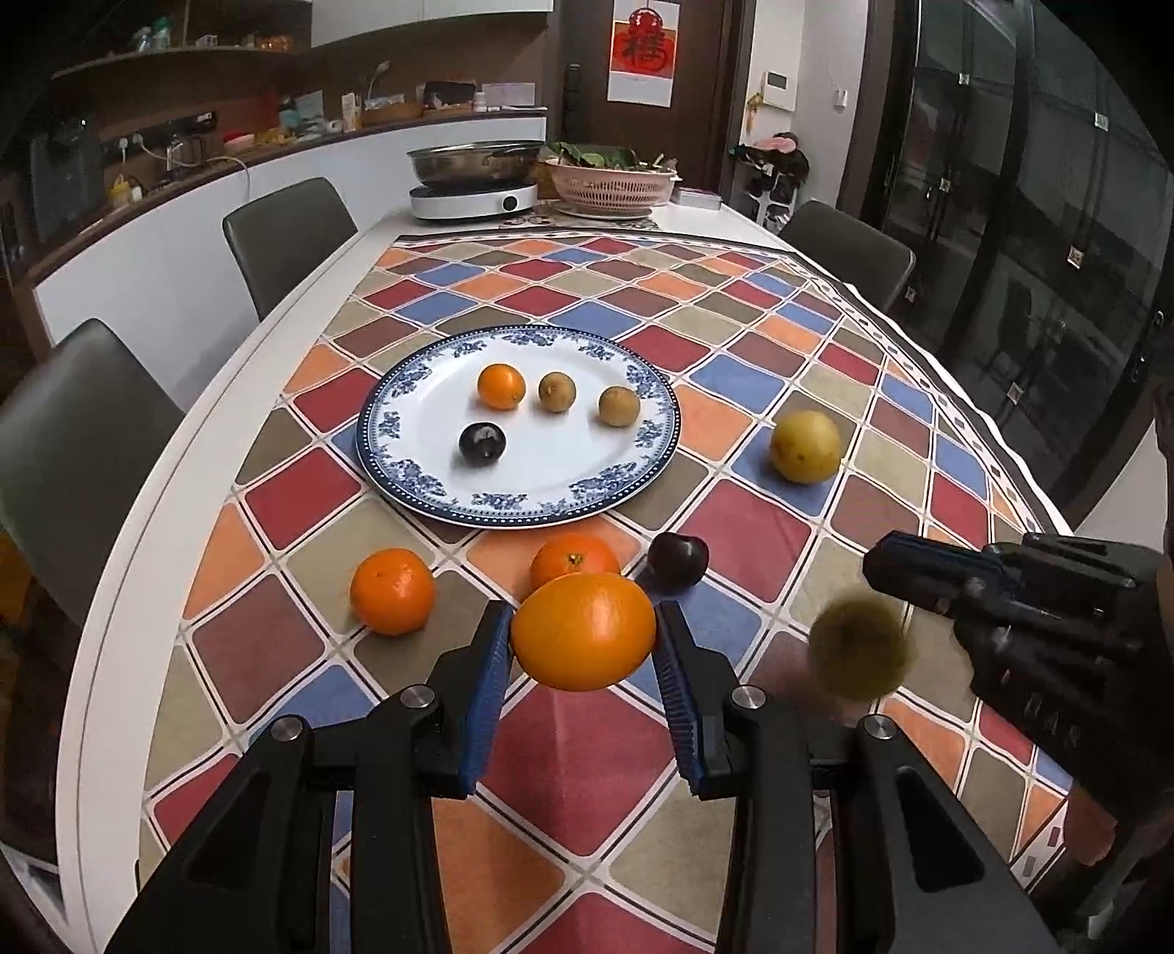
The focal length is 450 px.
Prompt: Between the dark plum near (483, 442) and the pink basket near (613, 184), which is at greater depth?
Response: The farther one is the pink basket.

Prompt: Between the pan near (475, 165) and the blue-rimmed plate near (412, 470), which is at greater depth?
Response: The farther one is the pan.

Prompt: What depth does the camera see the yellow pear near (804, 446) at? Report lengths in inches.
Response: 9.9 inches.

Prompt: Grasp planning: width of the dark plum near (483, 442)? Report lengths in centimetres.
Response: 2.8 centimetres, roughly.

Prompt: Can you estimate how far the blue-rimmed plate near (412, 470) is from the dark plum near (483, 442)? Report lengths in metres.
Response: Looks like 0.046 metres.

